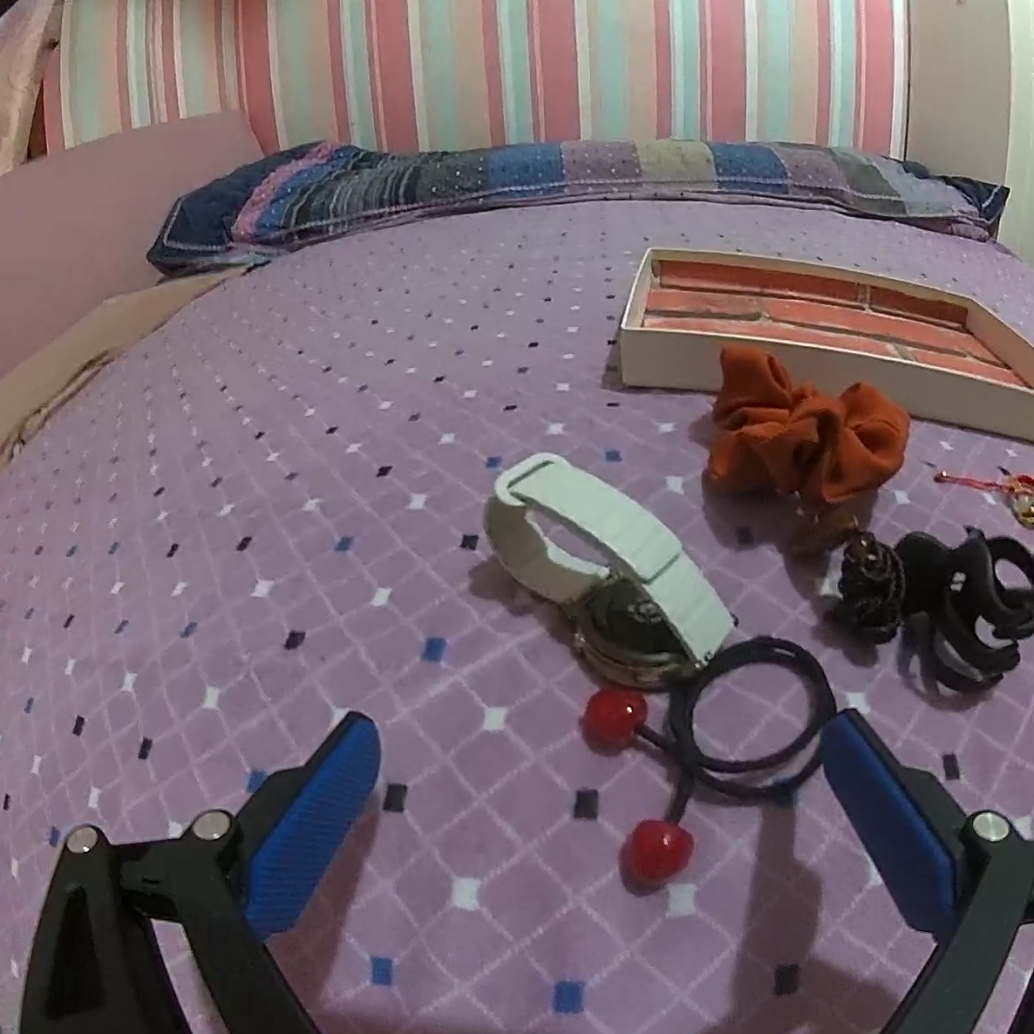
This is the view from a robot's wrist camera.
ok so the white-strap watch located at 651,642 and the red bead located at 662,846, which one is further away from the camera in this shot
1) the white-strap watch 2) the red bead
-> 1) the white-strap watch
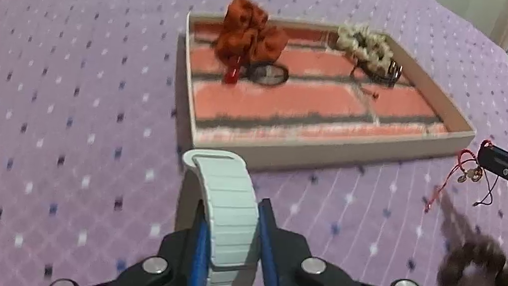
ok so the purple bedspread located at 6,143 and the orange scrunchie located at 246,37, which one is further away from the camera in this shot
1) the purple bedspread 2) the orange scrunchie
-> 2) the orange scrunchie
